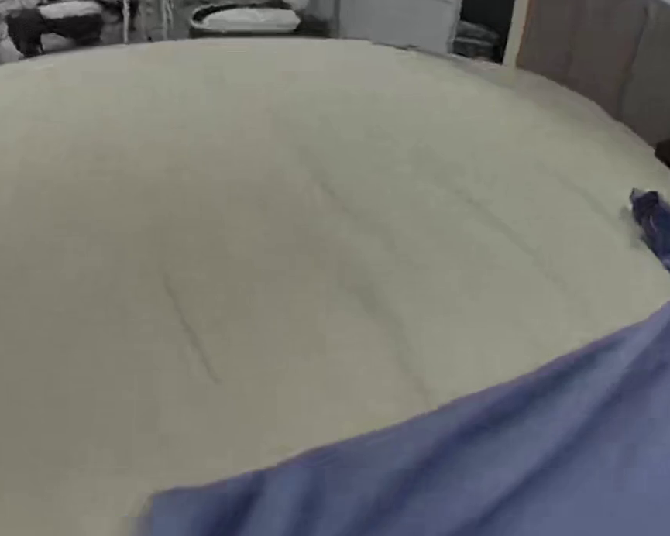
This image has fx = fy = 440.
Less than 500 mm from the camera: is that where point (506, 220) is?
Answer: Yes
Quick one: depth of point (28, 213)? (Unit: millimeters) Number only.
Answer: 185
How far is point (398, 304) from where the picture was taken? (Unit: millimeters) Number only.
Answer: 185
Out of point (379, 350) and point (495, 53), which is closer in?
Answer: point (379, 350)
What is the depth value of point (317, 417)? (Unit: millimeters) Number only.
Answer: 131
